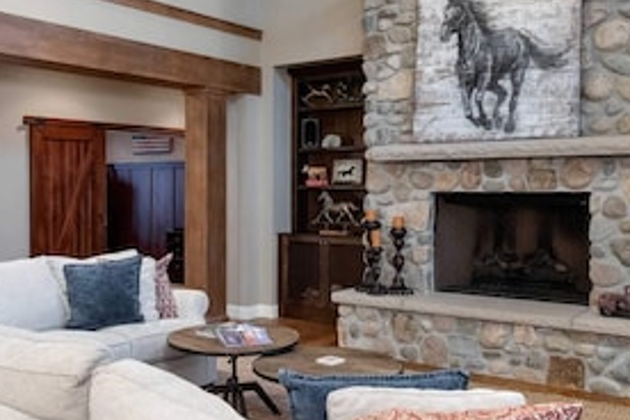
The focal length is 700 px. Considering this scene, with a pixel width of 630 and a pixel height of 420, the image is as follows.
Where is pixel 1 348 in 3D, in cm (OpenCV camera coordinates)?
(-90, 39, 198)

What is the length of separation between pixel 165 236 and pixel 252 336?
5811 mm

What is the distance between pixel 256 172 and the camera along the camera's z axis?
23.1 feet

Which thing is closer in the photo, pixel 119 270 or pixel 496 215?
pixel 119 270

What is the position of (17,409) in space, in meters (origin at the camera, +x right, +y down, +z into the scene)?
(-0.79, 0.53, 1.85)

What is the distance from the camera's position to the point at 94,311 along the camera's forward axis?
13.9 ft

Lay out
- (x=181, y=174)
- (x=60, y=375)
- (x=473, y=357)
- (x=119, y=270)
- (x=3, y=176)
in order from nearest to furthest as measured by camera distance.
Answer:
(x=60, y=375), (x=119, y=270), (x=473, y=357), (x=3, y=176), (x=181, y=174)

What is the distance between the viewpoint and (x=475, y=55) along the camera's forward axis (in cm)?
533

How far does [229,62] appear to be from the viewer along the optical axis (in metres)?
6.62

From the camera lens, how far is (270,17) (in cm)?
692

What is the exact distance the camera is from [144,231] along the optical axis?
945cm

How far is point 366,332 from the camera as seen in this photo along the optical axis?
565 cm

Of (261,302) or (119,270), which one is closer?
(119,270)

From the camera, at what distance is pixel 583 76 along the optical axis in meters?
4.97

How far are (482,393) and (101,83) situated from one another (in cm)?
662

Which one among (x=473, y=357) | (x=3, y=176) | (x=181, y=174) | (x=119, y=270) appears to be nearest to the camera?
(x=119, y=270)

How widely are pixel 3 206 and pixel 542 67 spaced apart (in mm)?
4936

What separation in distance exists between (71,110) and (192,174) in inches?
63.2

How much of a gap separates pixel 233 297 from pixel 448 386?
17.6 ft

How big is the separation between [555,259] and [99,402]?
4701mm

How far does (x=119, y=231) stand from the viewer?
951cm

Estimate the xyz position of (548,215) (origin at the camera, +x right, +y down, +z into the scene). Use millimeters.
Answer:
(1854, 37, 5738)

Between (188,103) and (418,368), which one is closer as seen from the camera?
(418,368)
